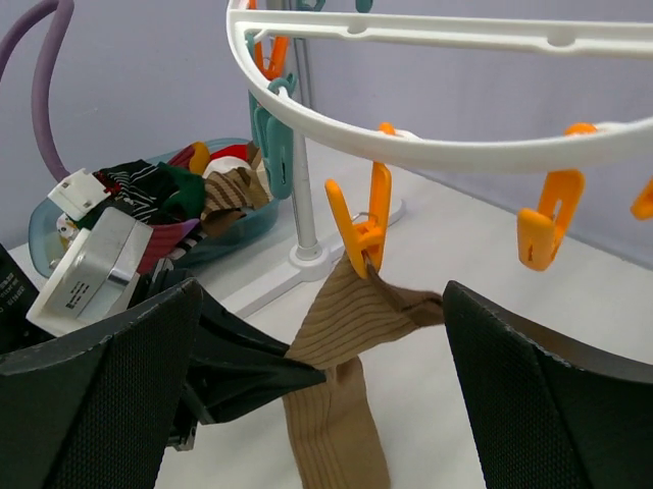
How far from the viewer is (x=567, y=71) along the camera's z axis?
0.495m

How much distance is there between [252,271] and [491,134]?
41.8 cm

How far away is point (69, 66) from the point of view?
640mm

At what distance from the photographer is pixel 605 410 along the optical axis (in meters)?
0.063

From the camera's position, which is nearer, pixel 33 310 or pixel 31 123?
pixel 33 310

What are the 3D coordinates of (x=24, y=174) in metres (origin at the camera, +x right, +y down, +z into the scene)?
(-0.511, -0.117, 0.666)

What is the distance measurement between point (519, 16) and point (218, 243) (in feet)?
1.639

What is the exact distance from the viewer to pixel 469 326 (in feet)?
0.406

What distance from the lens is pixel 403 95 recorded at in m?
0.717

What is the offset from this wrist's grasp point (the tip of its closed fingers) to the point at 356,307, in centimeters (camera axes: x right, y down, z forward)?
(1.9, 1.9, 8.2)

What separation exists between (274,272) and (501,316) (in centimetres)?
43.3

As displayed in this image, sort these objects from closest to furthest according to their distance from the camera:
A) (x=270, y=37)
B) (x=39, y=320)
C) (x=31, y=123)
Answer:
1. (x=39, y=320)
2. (x=270, y=37)
3. (x=31, y=123)

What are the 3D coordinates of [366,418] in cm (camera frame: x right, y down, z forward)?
(3.1, 14.1, 32.1)

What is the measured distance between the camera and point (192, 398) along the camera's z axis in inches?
9.36

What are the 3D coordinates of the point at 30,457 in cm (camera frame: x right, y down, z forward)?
(-5.1, 3.7, 6.8)

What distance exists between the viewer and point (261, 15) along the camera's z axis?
0.252 m

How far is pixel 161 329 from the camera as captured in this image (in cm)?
11.5

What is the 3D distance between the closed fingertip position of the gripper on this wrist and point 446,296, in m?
0.047

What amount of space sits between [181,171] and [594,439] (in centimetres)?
57.5

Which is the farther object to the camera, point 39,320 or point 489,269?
point 489,269

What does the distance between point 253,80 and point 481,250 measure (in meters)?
0.430

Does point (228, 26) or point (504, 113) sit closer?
point (228, 26)

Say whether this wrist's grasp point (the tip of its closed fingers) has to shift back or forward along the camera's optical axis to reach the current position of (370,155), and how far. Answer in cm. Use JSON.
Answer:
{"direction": "forward", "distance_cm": 3.2}

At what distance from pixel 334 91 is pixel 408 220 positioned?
39.1cm

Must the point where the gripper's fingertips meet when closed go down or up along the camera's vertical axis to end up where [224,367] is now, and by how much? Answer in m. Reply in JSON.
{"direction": "down", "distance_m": 0.054}

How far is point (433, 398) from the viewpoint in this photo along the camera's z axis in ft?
1.271

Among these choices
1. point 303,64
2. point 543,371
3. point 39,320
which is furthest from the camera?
point 303,64
